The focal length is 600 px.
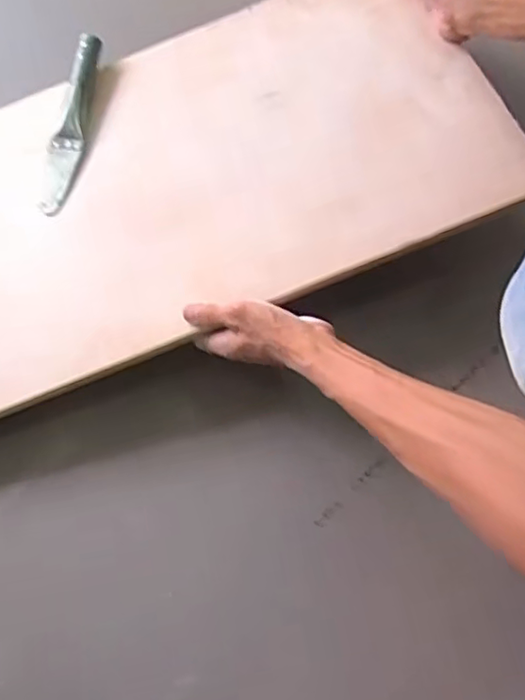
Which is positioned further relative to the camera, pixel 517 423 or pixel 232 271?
pixel 232 271

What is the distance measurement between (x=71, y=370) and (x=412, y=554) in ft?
1.180

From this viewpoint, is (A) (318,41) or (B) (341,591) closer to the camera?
(B) (341,591)

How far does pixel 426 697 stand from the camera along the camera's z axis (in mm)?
527

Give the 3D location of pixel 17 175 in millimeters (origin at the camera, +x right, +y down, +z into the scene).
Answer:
(-261, -187, 620)

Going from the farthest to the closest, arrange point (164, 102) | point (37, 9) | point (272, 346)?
1. point (37, 9)
2. point (164, 102)
3. point (272, 346)

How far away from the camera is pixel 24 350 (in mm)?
562

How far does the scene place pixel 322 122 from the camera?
63.5cm

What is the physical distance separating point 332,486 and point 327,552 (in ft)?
0.198

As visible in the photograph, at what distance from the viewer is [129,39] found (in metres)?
1.041

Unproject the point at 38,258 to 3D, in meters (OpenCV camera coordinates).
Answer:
(-0.226, -0.093, 0.590)

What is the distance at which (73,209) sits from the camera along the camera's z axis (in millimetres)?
603

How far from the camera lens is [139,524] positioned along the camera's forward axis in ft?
1.867

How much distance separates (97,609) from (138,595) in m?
0.037

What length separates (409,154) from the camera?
23.76 inches

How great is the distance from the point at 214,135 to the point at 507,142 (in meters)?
0.290

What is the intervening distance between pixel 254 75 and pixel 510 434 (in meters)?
0.482

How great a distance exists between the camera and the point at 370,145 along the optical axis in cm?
61.7

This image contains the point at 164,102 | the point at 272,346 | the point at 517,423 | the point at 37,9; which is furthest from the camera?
the point at 37,9

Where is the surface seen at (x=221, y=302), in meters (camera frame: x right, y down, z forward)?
(-0.039, -0.045, 0.561)

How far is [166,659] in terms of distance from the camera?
0.538 meters

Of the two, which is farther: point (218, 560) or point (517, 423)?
point (218, 560)

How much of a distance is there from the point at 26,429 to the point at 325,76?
492 millimetres
